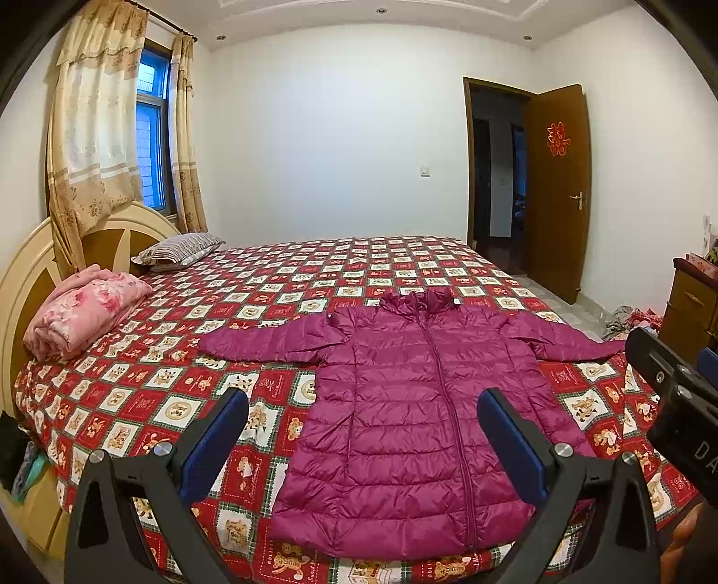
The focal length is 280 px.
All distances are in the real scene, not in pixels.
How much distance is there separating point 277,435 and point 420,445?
8.22 inches

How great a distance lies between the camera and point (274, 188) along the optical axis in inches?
86.63

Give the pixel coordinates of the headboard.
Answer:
(27, 270)

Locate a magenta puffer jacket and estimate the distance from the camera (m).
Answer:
(404,418), 0.375 m

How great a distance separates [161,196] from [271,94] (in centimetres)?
130.2

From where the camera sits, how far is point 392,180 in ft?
7.38

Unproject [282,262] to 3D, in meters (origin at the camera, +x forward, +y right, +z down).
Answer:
(1.215, -0.362, -0.213)

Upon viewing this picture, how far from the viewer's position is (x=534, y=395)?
0.38m

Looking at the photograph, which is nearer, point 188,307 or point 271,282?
point 188,307

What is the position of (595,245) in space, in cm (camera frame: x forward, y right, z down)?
(164.8, 194.5, -52.9)

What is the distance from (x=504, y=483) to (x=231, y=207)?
2671mm

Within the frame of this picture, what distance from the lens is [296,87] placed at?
1.81 metres

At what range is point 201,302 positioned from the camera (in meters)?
0.83

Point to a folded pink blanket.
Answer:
(81, 315)

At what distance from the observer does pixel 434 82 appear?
1827 millimetres

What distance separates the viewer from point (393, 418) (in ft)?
1.24

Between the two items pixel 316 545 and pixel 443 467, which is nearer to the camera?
pixel 316 545

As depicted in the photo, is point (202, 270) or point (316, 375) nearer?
point (316, 375)

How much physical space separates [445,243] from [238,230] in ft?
6.20

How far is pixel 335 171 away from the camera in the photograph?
2.19m
